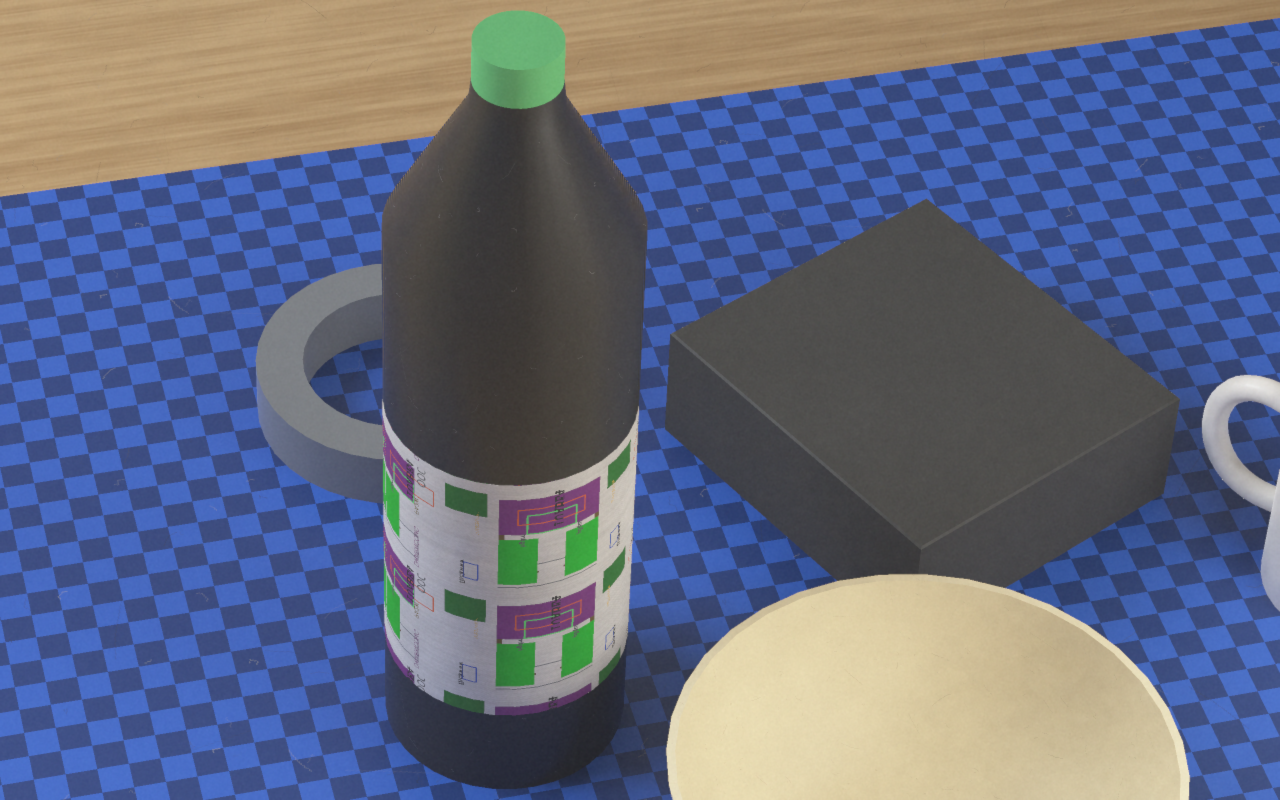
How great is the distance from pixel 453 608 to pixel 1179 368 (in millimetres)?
376

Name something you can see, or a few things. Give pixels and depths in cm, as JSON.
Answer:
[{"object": "box", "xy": [919, 409], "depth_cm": 158.4}]

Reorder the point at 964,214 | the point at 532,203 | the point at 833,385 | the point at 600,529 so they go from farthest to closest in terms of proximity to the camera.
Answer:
the point at 964,214, the point at 833,385, the point at 600,529, the point at 532,203

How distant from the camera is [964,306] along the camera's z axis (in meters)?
1.627

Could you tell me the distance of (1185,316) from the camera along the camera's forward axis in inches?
67.16

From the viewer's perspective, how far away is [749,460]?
1.604 meters

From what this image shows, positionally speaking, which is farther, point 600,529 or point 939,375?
point 939,375

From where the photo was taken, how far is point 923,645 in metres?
1.507

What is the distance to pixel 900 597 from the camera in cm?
149.8

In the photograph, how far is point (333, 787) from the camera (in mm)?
1507

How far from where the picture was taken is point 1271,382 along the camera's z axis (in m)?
1.567

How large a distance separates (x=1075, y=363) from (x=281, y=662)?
0.325 m

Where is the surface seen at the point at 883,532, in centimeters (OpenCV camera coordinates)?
(9.0, 4.9, 154.8)

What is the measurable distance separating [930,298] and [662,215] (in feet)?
0.510

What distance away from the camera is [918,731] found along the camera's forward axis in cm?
151.3

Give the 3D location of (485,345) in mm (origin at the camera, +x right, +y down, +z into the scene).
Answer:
(-50, -18, 1359)

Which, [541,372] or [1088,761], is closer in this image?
[541,372]

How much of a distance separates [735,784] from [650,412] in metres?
0.220
